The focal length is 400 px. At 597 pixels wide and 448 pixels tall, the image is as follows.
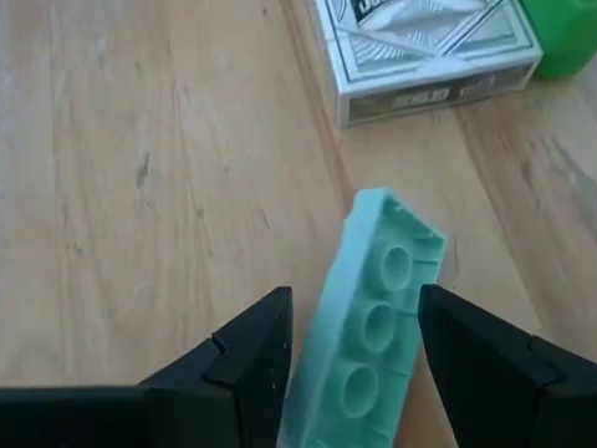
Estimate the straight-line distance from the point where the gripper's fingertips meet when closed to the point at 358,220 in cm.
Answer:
2.2

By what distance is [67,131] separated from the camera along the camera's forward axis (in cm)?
15.2

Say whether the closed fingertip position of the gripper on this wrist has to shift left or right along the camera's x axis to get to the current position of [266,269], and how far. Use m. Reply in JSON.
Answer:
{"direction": "left", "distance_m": 0.025}

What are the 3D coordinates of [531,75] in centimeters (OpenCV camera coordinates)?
(7.9, -5.1, 13.3)

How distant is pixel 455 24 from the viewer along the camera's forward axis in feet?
0.423

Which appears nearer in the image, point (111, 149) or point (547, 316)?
point (547, 316)

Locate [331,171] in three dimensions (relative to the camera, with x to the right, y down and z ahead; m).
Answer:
(0.011, -0.018, 0.137)

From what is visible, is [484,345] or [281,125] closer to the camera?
[484,345]

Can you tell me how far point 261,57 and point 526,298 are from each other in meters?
0.125

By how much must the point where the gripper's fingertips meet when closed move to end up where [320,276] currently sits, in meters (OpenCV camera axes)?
(-0.008, -0.004, 0.016)

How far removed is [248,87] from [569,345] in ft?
0.443

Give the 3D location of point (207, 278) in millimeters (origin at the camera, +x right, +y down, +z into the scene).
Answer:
(-29, 17, 128)

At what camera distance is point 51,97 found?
0.519 ft

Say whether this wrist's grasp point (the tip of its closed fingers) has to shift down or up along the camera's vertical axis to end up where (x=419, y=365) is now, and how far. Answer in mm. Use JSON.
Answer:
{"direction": "down", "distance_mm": 20}

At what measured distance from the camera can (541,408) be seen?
5.5cm

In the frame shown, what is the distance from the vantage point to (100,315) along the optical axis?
127mm

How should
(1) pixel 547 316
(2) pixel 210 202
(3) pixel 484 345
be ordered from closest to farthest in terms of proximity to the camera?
1. (3) pixel 484 345
2. (1) pixel 547 316
3. (2) pixel 210 202

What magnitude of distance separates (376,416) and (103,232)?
0.103 m

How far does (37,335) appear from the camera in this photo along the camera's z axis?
127mm

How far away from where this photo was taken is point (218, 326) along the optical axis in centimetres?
12.3

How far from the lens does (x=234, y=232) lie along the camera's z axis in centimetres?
13.2

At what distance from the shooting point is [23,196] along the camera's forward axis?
144mm

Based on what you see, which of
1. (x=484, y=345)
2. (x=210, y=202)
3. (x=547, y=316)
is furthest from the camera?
(x=210, y=202)

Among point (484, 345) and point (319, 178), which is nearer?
point (484, 345)

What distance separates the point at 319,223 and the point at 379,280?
32 mm

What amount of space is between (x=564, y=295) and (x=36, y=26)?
0.221 m

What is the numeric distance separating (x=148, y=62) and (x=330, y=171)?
86 millimetres
